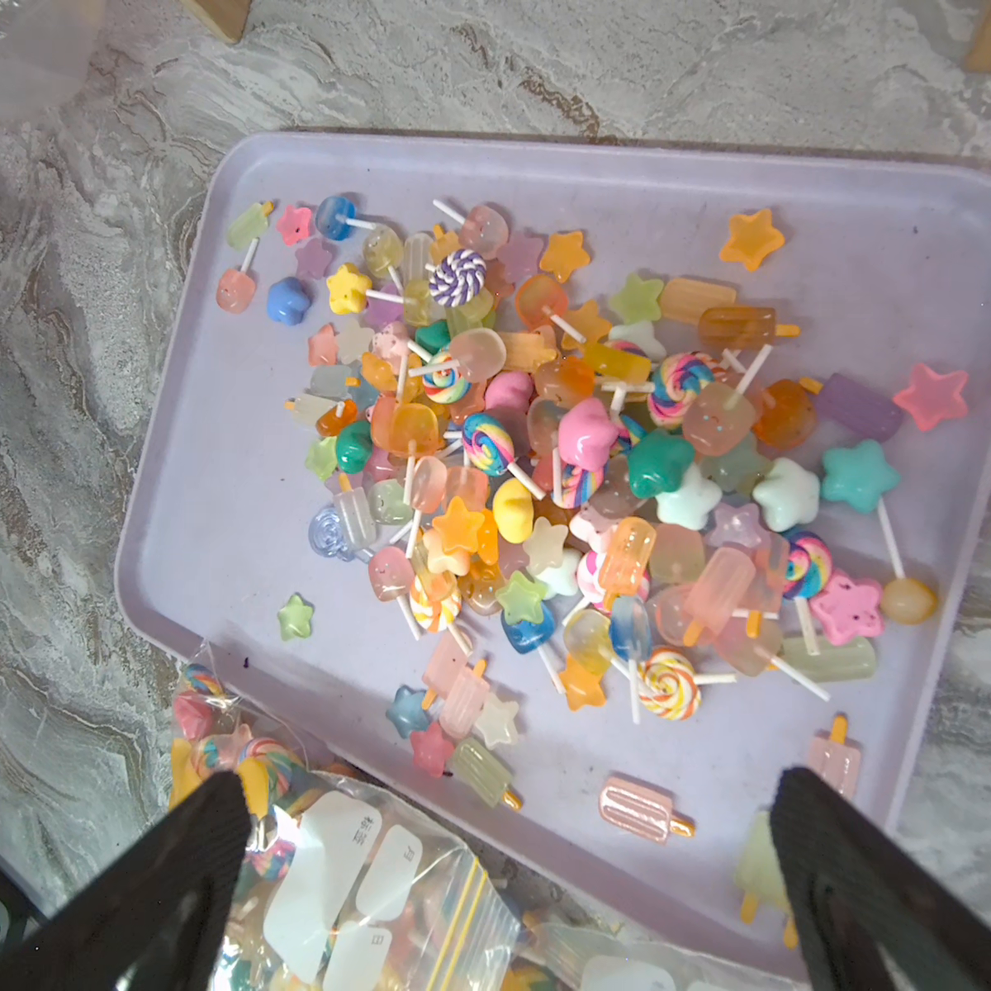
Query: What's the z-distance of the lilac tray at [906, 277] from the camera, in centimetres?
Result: 19.7 cm or so.
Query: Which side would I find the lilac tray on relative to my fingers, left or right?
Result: right
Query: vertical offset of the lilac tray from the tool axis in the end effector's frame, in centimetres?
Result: I'd say 6.2 cm up.
